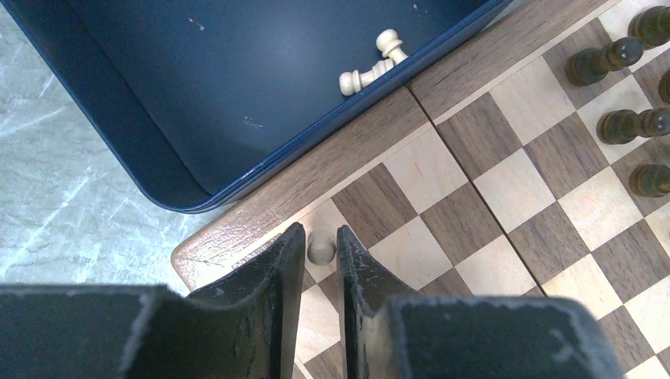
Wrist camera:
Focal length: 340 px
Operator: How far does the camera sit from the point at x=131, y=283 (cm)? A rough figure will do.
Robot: 19cm.
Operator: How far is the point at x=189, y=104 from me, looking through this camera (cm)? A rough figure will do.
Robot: 18cm.
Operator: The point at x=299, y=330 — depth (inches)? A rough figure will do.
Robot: 7in.
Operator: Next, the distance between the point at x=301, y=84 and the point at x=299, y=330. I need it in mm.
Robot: 126mm.
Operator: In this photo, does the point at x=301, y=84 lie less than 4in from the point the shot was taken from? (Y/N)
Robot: N.
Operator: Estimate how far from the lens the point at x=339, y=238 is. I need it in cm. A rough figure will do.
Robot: 13cm.
